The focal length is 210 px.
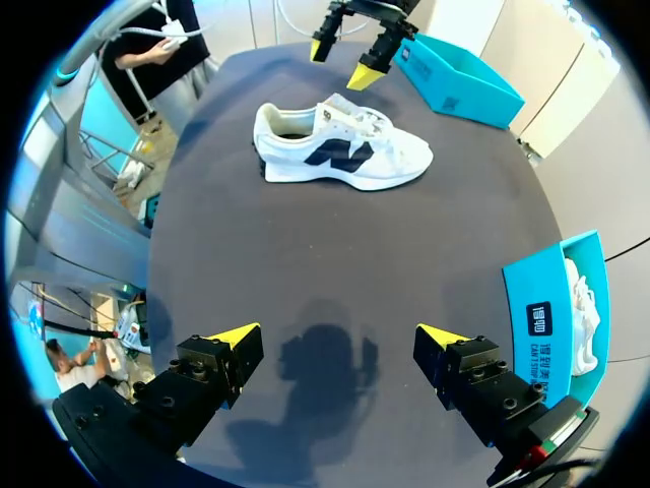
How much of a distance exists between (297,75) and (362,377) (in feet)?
2.337

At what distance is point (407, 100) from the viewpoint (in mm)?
433

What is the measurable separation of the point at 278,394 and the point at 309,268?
18.8 cm

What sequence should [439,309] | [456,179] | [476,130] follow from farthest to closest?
[476,130] → [456,179] → [439,309]

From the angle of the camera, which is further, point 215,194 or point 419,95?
point 419,95

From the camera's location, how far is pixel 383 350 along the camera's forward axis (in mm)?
266

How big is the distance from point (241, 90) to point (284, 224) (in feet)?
1.502

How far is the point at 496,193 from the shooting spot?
360 mm

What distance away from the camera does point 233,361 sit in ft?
0.246

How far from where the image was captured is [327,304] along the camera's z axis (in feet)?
0.924

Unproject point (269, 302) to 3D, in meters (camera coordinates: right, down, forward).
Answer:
(-0.095, 0.072, 0.278)

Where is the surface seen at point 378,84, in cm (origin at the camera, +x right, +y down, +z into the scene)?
(10.7, -45.0, 44.8)

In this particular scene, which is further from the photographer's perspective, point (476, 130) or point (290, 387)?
point (476, 130)

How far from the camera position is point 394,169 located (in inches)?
11.87

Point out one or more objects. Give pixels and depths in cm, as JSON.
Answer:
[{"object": "shoe", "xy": [341, 151], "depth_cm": 27.2}]

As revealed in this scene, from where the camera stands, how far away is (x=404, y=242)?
0.314 metres

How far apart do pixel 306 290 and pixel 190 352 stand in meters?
0.224

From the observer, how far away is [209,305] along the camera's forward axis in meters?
0.269
